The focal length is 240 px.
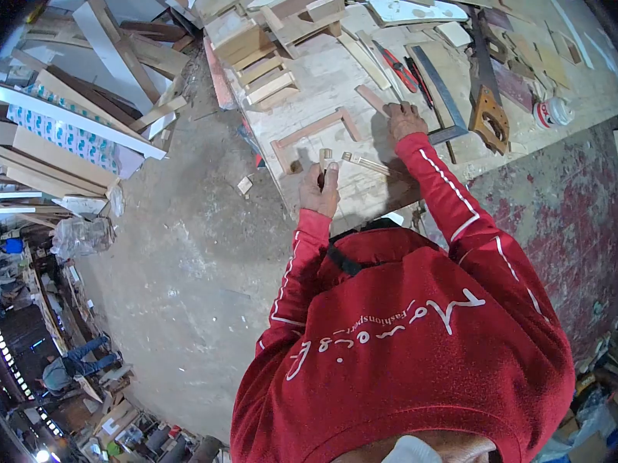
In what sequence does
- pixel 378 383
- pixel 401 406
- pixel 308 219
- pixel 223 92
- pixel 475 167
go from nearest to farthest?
1. pixel 401 406
2. pixel 378 383
3. pixel 308 219
4. pixel 475 167
5. pixel 223 92

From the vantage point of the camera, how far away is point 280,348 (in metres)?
0.31

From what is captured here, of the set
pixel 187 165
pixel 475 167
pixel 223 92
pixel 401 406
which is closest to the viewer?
pixel 401 406

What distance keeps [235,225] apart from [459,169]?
50.39 inches

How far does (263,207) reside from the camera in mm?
1392

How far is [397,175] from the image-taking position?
0.51 metres

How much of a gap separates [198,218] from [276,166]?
1.14 m

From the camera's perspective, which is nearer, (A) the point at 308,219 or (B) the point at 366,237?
(A) the point at 308,219

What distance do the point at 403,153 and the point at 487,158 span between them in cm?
26.6

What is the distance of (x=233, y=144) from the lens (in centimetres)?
134.7

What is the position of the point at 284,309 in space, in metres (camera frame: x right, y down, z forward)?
(-0.042, 0.133, 0.389)

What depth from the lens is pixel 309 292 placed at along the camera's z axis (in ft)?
1.26

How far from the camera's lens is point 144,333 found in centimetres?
188.8

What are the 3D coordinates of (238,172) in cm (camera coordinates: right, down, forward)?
(-43.2, -36.4, 138.0)

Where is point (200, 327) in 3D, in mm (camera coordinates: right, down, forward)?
(-897, 779, 1687)

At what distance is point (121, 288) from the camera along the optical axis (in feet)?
6.28

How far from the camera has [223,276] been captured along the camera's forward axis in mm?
1506

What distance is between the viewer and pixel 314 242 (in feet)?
1.32

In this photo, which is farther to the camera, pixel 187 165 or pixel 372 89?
pixel 187 165

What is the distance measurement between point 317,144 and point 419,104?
0.890 feet

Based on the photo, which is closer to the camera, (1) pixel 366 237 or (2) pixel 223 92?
(1) pixel 366 237

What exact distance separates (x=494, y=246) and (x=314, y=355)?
0.28m

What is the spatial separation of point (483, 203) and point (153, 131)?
7.274 ft
